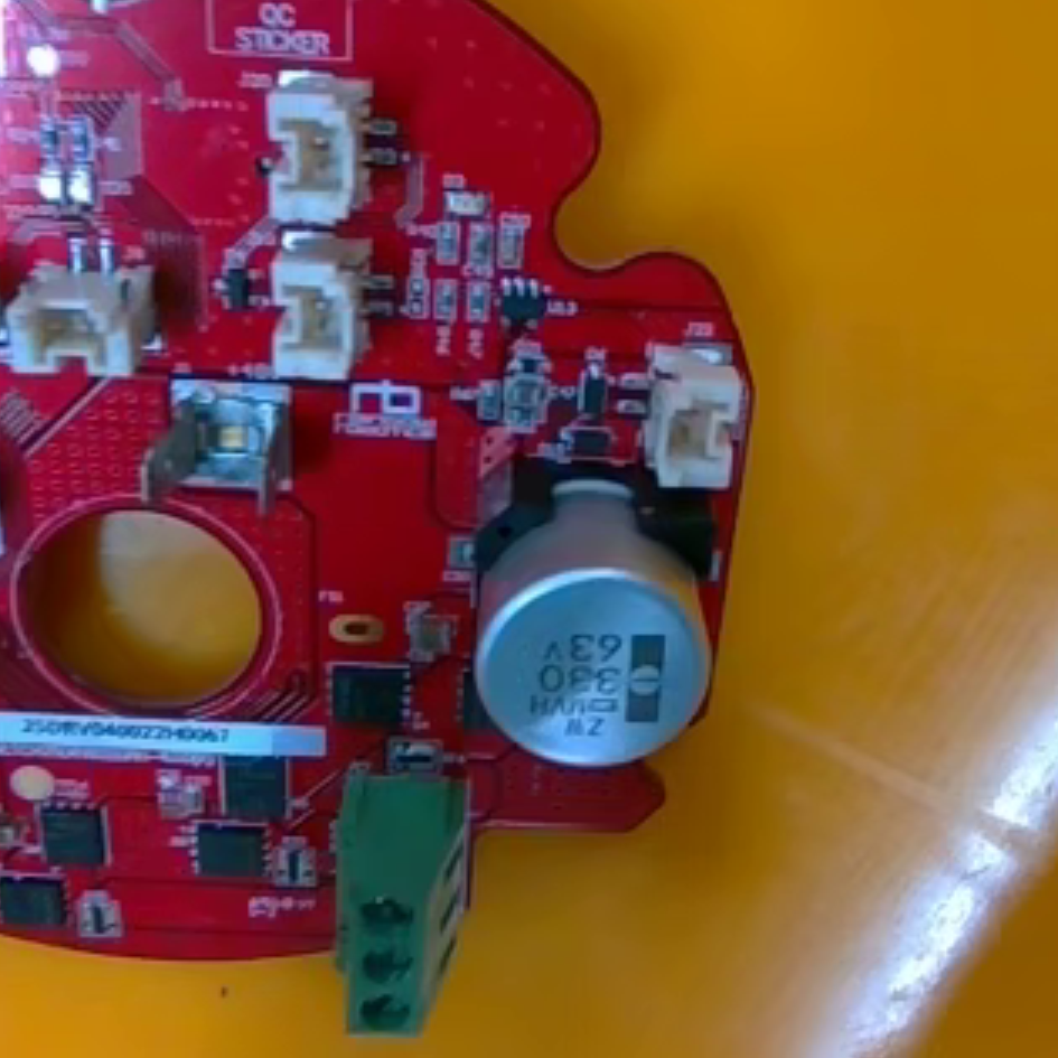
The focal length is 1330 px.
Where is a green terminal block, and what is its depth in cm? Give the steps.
Location: (401, 858)
Endpoints: (401, 777), (401, 1032)
Apparent span = 1032 - 777 = 255 px
True span ≈ 2.0 cm
Depth = focal length * true span / apparent span = 1330 * 2.0 / 255 = 10.4 cm
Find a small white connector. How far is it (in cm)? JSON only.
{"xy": [48, 320], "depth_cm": 8.8}
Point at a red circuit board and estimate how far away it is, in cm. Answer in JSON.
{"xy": [48, 119], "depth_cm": 8.8}
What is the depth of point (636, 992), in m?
0.126
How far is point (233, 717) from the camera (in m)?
0.109
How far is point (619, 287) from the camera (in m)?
0.094
